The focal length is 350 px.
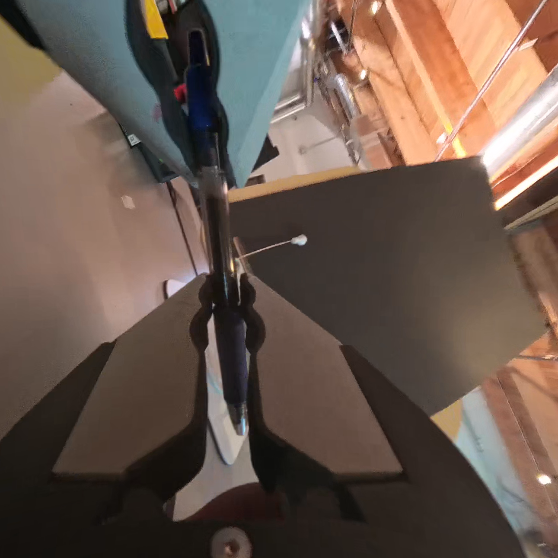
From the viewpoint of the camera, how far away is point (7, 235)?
17.4 centimetres

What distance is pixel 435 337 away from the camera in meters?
0.441

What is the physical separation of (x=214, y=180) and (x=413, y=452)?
0.095 meters

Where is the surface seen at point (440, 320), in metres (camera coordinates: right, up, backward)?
(0.189, -0.056, -0.453)

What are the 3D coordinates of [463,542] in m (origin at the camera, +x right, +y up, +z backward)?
(0.028, -0.042, -0.056)

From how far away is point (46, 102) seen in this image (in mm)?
274

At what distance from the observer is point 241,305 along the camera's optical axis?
126 mm

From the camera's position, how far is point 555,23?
119.51 inches

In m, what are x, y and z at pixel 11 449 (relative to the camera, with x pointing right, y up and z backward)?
(-0.052, -0.033, -0.057)

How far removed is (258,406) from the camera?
0.074 m

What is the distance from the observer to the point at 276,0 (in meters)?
0.083

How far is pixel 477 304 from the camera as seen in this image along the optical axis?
500mm

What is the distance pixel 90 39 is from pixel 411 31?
5.451 meters

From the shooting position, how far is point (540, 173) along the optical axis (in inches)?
113.92
